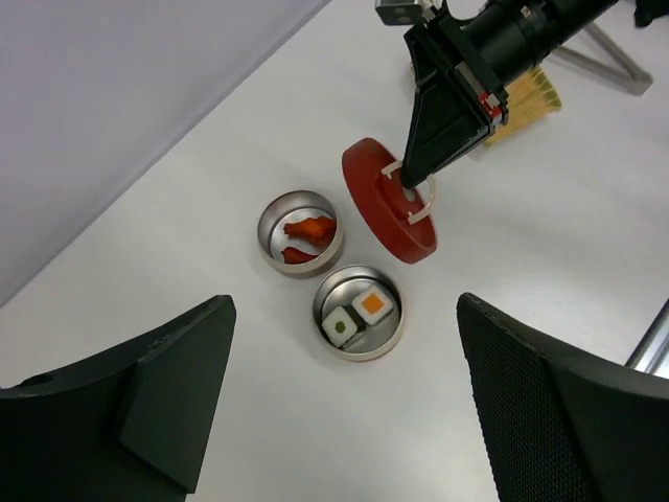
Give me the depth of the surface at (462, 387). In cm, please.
The depth is 48.2 cm.

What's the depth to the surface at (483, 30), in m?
Maybe 0.294 m.

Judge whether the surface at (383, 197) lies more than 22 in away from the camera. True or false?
False.

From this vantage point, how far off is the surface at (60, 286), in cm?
That's 60.8 cm.

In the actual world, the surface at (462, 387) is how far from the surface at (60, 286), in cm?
approx 59.0 cm

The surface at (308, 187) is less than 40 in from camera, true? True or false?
True.

